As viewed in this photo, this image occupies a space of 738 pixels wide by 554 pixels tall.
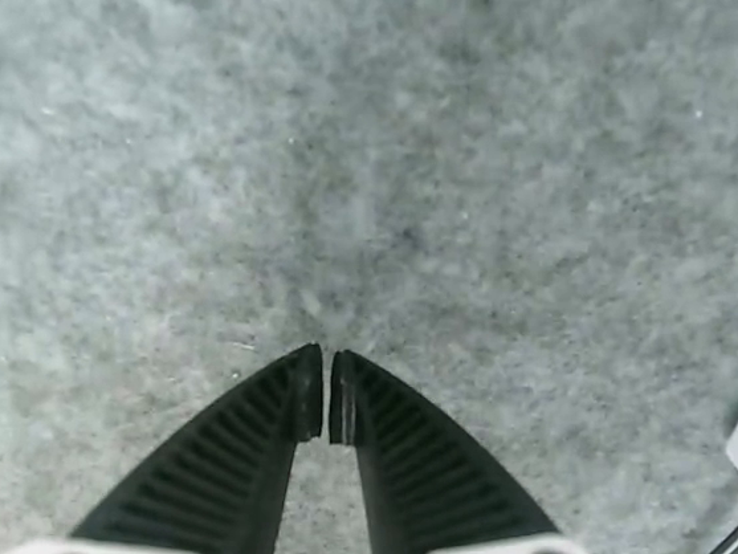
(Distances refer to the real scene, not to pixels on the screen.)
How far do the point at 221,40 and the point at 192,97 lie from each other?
1.1 cm

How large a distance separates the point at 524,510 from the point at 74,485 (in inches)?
4.31

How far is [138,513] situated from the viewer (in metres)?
0.082

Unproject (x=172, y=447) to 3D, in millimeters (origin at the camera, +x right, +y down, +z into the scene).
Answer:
(-31, 27, 94)

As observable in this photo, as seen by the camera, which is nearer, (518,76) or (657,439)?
(518,76)

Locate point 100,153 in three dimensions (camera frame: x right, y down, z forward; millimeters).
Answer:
(-50, -23, 111)

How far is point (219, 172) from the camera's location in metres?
0.113

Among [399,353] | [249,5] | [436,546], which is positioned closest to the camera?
[436,546]

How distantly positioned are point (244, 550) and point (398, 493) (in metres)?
0.023

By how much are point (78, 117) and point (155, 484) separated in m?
0.066

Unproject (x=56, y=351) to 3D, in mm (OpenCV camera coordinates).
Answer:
(-66, 16, 129)

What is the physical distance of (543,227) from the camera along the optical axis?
0.116m

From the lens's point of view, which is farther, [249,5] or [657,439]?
[657,439]

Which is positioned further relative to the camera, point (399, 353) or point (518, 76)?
point (399, 353)

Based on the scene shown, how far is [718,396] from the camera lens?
131 millimetres

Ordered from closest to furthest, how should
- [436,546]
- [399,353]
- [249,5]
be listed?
[436,546] < [249,5] < [399,353]

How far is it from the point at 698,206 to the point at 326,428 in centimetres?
8.9

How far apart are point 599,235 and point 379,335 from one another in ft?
0.159

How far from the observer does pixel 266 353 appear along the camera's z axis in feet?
0.420

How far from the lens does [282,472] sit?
10.2 centimetres

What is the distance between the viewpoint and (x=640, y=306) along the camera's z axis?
0.401ft

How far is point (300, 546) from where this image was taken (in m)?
0.150

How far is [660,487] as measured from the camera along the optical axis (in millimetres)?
141
